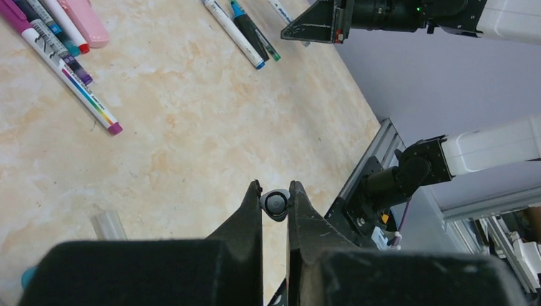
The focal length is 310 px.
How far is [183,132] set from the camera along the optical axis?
317 millimetres

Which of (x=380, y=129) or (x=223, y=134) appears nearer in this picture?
(x=223, y=134)

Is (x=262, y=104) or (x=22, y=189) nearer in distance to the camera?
(x=22, y=189)

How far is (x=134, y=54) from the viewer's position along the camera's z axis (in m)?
0.310

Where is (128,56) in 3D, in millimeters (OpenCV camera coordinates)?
(-140, -95, 305)

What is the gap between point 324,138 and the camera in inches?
20.44

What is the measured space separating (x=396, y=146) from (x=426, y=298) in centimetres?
77.3

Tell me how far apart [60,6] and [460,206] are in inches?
34.84

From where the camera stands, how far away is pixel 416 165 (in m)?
0.452

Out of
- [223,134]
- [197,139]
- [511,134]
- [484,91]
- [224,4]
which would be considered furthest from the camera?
[484,91]

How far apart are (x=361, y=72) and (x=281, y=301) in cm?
61.1

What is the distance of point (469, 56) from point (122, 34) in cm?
67.4

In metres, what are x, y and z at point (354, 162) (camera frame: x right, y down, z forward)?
(0.154, 0.018, 0.565)

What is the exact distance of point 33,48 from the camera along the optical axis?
0.245m

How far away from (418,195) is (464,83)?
0.902 ft

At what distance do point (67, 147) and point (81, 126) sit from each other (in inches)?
0.84

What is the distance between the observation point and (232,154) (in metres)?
0.354

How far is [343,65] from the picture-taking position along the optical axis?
708mm

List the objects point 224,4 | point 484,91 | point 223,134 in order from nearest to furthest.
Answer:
point 223,134 → point 224,4 → point 484,91

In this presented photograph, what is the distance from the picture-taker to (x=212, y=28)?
1.361 feet

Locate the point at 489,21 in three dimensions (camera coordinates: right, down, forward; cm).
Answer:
(27.6, -16.6, 37.5)

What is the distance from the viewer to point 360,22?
45.5 cm

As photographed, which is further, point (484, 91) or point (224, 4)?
point (484, 91)
